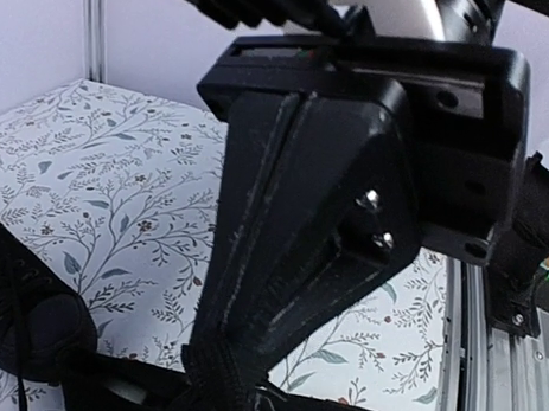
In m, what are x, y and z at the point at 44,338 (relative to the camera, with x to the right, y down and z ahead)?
(-0.154, 0.090, 0.231)

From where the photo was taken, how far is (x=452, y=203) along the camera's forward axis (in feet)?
0.370

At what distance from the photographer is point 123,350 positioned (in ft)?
0.942

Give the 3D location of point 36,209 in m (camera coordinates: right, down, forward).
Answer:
(-0.264, 0.003, 0.395)

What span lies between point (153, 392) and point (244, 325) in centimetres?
16.1

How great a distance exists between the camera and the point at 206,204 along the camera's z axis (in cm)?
45.7

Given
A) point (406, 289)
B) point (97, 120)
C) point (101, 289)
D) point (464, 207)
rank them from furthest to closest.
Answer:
point (97, 120), point (406, 289), point (101, 289), point (464, 207)

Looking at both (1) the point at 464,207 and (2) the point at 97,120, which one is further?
(2) the point at 97,120

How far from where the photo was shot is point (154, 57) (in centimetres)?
70.0

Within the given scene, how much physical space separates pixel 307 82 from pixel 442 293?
14.47 inches

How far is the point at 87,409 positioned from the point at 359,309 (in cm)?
25.4

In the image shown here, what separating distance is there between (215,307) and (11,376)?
256 mm

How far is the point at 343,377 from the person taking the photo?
30.4 centimetres

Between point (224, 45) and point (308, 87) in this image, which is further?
point (224, 45)

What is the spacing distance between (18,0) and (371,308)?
26.75 inches

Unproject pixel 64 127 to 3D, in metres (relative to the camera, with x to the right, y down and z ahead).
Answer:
(-0.318, -0.121, 0.551)

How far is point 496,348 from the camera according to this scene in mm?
346

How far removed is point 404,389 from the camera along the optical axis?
301 millimetres

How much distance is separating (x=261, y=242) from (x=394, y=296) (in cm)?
32.8

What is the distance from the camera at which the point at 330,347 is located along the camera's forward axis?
0.327 meters

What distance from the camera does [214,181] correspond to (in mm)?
495

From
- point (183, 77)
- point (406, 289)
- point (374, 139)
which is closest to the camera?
point (374, 139)

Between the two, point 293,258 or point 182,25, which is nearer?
point 293,258
